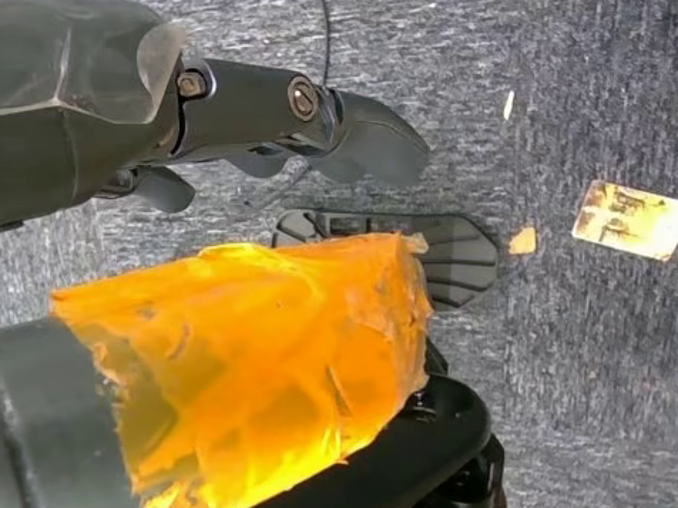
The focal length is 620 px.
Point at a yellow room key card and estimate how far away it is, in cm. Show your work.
Pixel: (631, 221)
Opposite edges: (625, 251), (640, 190)
Size in pixels = √((640 − 625)² + (251 − 190)²) = 63 px
Physical size ≈ 5.6 cm
Distance from the camera = focal length × physical size ÷ size in pixels = 620 × 5.6 ÷ 63 = 55.1 cm
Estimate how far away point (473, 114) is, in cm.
58.1
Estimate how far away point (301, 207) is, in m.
0.681
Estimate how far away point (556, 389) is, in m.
0.642
